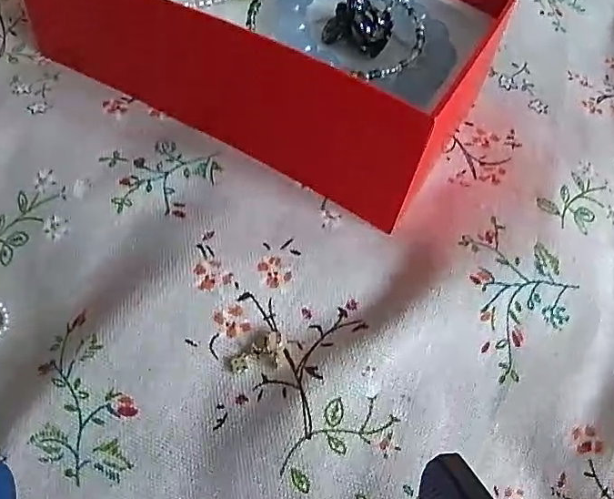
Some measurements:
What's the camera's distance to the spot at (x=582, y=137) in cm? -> 22.4 cm
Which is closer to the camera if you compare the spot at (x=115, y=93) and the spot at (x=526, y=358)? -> the spot at (x=526, y=358)
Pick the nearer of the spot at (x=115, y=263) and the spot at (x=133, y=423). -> the spot at (x=133, y=423)
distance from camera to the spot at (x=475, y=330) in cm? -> 16.9 cm
